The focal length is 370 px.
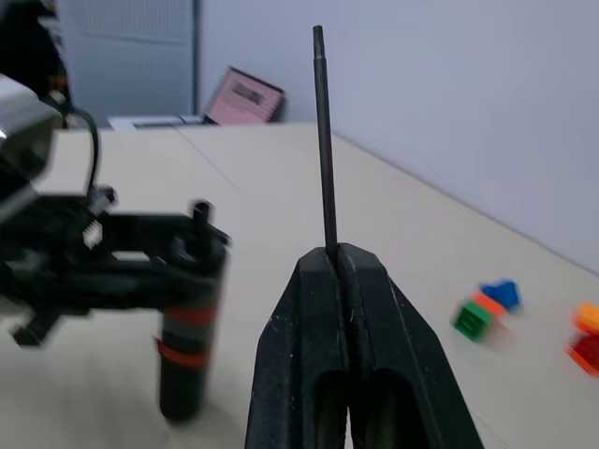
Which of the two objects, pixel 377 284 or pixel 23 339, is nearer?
pixel 377 284

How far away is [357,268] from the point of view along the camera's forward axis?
77 mm

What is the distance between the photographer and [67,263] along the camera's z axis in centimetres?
16.6

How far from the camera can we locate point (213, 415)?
0.259 metres

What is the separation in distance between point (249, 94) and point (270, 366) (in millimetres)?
1174

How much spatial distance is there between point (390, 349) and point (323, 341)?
0.011 meters

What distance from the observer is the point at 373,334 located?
62mm

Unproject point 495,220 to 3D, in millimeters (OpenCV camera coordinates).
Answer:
(369, -9, 673)

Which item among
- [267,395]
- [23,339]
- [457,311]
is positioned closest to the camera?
[267,395]

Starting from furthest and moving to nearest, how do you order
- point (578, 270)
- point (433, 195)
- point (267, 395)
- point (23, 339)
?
point (433, 195) → point (578, 270) → point (23, 339) → point (267, 395)

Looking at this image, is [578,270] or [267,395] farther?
[578,270]

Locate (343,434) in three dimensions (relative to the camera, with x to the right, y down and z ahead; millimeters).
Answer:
(8, 36, 63)

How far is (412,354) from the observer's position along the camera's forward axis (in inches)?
2.39

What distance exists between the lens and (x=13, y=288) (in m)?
0.156

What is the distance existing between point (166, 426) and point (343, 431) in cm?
23.2

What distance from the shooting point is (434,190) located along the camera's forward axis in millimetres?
747

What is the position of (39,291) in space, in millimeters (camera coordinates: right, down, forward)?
(-110, 29, 157)

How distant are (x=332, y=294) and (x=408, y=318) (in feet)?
0.048

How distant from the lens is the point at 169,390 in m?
0.233

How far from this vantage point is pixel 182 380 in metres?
0.227

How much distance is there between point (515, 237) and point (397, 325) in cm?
66.8

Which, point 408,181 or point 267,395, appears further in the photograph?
point 408,181

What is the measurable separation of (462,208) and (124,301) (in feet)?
2.175
